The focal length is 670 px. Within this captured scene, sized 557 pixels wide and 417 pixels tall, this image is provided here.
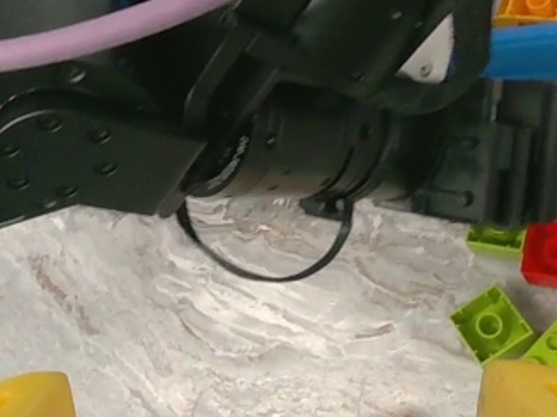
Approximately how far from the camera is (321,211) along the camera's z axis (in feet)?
0.87

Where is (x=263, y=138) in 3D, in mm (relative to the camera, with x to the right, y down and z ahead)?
(-5, -22, 206)

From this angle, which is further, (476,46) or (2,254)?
(2,254)

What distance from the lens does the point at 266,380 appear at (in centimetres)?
42.4

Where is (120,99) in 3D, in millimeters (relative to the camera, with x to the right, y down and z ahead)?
(-41, -29, 172)

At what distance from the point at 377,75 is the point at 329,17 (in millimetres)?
24

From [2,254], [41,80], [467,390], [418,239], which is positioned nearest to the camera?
[41,80]

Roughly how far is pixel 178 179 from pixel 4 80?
5.7cm

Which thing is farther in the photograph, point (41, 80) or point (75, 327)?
point (75, 327)

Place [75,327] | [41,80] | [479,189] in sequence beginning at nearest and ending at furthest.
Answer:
[41,80], [479,189], [75,327]

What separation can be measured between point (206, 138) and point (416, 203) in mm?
122

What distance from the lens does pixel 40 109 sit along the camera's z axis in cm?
16.1

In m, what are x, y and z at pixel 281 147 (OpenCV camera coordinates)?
(0.001, -0.020, 0.212)

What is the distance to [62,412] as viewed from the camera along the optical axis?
0.300 feet

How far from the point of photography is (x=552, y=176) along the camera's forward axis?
277 millimetres

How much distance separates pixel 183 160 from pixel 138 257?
0.35 m

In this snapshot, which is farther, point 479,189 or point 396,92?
point 479,189

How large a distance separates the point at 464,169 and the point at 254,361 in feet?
0.72

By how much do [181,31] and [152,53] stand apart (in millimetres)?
12

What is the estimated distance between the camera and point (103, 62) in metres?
0.16

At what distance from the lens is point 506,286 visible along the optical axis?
37.5 centimetres

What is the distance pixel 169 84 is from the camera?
0.19 m

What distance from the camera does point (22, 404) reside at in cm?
8.0
